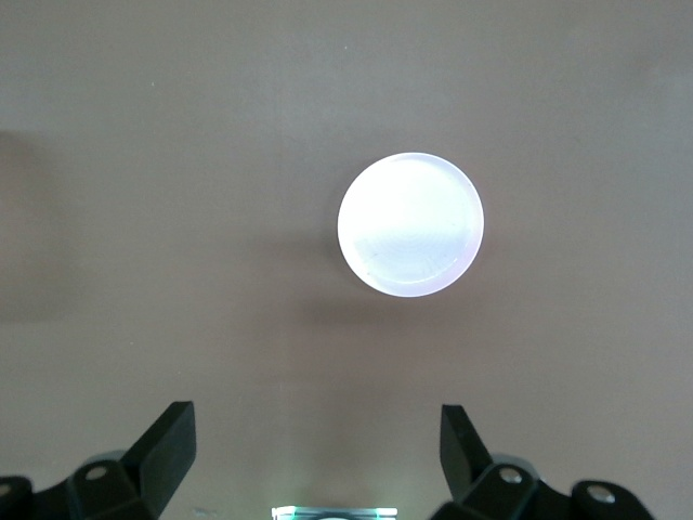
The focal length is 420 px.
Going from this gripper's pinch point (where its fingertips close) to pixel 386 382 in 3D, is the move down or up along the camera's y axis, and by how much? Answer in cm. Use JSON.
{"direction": "down", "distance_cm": 11.4}

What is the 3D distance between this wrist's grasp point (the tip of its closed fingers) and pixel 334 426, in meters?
0.492

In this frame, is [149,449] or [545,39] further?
[545,39]

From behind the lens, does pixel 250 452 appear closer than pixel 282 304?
No

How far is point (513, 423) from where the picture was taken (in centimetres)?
61.4

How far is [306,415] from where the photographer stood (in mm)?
616

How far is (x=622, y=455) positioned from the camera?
62.5 centimetres

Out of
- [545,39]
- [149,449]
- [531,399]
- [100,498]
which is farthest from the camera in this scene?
[531,399]

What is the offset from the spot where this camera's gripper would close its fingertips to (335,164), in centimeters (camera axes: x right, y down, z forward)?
(-0.7, -18.4, 37.0)

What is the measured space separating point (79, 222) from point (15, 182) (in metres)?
0.093

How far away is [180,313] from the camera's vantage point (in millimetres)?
582

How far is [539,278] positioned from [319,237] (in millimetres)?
301

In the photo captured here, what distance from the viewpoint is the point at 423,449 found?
62.6 cm

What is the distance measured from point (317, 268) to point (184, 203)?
19.4 cm

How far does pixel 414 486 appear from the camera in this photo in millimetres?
642

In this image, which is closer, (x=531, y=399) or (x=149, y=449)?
(x=149, y=449)

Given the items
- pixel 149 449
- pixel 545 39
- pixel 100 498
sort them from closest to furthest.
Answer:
pixel 100 498 → pixel 149 449 → pixel 545 39

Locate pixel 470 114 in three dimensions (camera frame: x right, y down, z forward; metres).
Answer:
(0.151, -0.183, 0.518)

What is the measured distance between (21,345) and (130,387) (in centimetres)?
16.4

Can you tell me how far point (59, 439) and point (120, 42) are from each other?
0.575 metres

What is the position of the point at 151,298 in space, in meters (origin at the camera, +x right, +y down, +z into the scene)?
(-0.274, 0.051, 0.578)

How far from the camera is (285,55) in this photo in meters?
0.506

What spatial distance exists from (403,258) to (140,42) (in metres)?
0.421

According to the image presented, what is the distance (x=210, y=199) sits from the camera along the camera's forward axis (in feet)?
1.792

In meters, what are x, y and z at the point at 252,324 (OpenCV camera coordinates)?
(-0.134, 0.087, 0.585)

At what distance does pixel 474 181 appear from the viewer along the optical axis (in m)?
0.536

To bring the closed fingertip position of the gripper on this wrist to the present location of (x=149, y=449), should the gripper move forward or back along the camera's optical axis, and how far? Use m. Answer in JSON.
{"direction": "back", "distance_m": 0.047}
